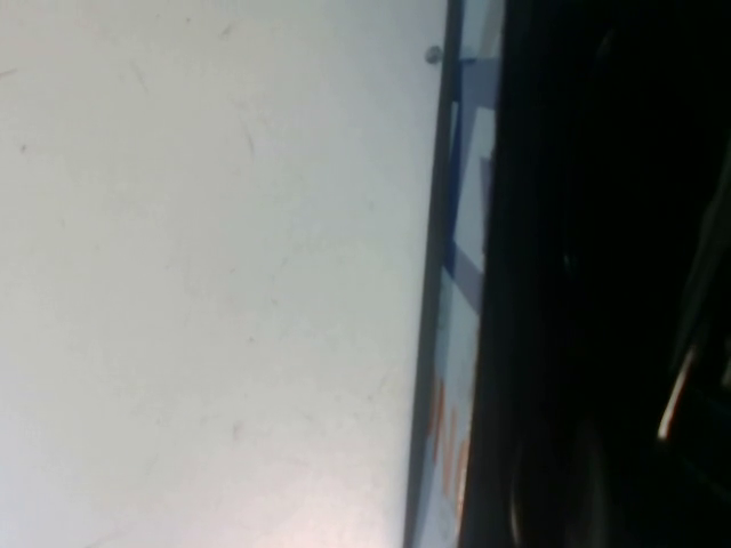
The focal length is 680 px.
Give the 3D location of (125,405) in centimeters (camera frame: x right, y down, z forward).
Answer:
(-4.9, 2.6, 14.7)

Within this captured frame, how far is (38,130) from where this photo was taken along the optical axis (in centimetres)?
13.1

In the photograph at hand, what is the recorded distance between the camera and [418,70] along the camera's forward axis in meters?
0.13

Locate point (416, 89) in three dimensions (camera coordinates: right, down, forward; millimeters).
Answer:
(12, -37, 133)

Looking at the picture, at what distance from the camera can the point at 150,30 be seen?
127 millimetres

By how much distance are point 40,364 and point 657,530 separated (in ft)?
0.40

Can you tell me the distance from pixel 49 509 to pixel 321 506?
60 millimetres

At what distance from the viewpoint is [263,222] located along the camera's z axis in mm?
138

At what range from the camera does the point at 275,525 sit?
157 millimetres

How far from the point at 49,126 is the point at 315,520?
10.1 cm

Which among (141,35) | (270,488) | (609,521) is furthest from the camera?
(270,488)

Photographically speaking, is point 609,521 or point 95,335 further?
point 95,335

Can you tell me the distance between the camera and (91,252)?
5.42 inches

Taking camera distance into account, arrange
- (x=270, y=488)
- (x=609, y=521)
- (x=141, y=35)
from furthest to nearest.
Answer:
(x=270, y=488) > (x=141, y=35) > (x=609, y=521)

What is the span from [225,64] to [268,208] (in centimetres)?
2.8

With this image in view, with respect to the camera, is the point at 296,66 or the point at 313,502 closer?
the point at 296,66

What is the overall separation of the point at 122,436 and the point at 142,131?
6.5cm

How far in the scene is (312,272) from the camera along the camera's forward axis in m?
0.14

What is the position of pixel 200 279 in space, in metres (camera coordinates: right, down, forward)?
(-0.032, -0.001, 0.141)

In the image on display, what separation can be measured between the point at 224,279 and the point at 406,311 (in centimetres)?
3.8

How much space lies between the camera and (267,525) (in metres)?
0.16

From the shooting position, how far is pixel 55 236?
13.6 centimetres
